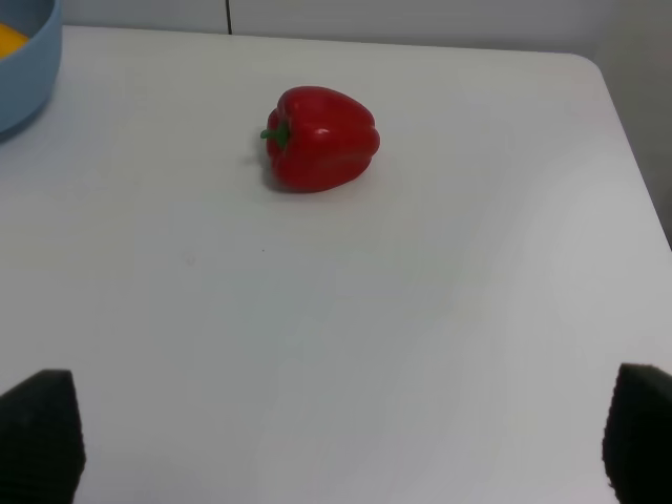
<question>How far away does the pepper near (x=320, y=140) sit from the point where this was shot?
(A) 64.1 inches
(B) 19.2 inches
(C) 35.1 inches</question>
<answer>B</answer>
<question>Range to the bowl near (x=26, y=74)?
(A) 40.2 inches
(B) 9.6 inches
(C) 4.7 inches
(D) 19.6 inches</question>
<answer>D</answer>
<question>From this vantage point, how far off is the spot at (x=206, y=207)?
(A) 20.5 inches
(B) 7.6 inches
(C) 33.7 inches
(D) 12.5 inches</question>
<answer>A</answer>
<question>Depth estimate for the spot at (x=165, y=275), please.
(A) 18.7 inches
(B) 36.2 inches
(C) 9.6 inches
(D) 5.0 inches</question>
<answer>A</answer>
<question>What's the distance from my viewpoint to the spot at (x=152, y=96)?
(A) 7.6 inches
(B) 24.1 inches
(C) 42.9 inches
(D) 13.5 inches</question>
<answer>B</answer>
